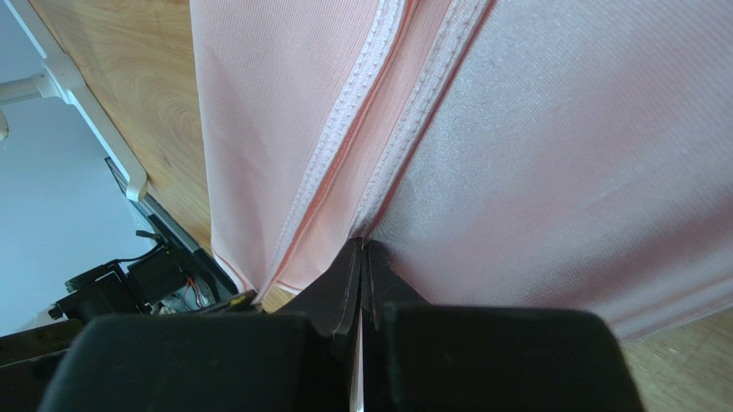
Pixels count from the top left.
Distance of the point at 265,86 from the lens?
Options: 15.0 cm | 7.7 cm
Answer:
15.0 cm
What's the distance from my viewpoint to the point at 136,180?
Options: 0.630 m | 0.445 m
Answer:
0.445 m
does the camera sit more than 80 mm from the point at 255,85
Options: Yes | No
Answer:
Yes
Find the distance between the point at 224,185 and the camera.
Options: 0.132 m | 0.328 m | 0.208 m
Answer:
0.208 m
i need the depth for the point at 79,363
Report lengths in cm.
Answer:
3.1 cm
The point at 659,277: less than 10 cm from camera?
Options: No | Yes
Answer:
Yes
